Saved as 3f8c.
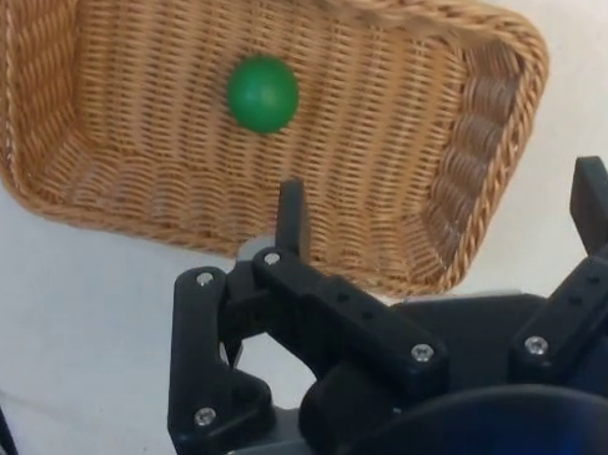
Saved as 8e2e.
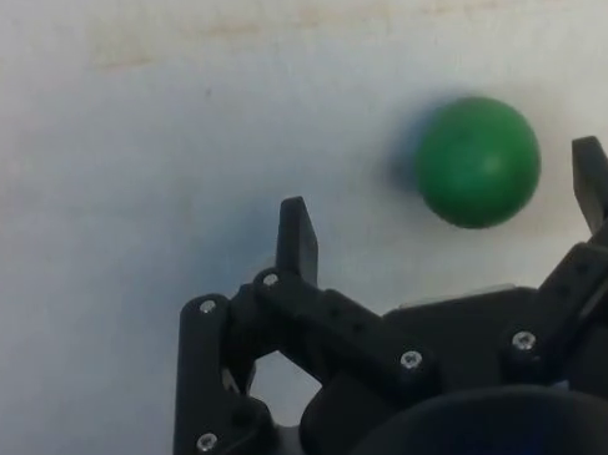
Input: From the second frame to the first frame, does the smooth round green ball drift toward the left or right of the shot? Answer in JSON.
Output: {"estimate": "left"}
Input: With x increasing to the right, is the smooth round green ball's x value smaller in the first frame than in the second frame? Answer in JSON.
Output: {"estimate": "yes"}
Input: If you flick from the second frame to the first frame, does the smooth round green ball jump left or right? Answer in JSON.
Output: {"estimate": "left"}
